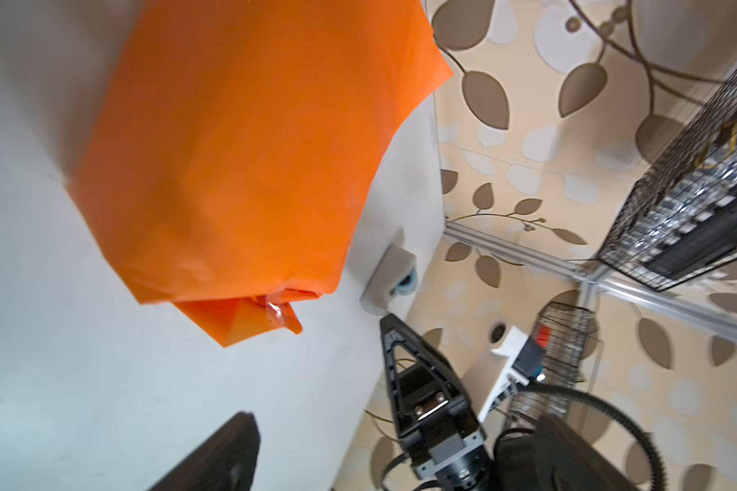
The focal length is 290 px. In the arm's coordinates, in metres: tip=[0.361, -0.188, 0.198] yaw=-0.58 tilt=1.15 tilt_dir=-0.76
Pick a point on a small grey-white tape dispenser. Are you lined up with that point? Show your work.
Small grey-white tape dispenser: pixel (390, 274)
Going straight down, the gripper lands at: (78, 276)
Gap right in the picture ≈ 0.311 m
Gap up in the picture ≈ -0.209 m
Picture right, in the arm's axes = (cos(yaw), sin(yaw)) = (cos(-0.58), sin(-0.58)) = (0.836, -0.548)
Picture up, in the arm's axes = (-sin(yaw), cos(yaw)) = (0.548, 0.836)
Move = gap right * picture right + gap up * picture up = 0.311 * (0.836, -0.548) + (-0.209) * (0.548, 0.836) = (0.145, -0.345) m
Goal = tip + move = (0.361, -0.188) + (0.145, -0.345) = (0.506, -0.533) m
Distance to move = sqrt(0.145^2 + (-0.345)^2) = 0.374 m
Lined up (within 0.02 m)? 0.374 >= 0.02, so no
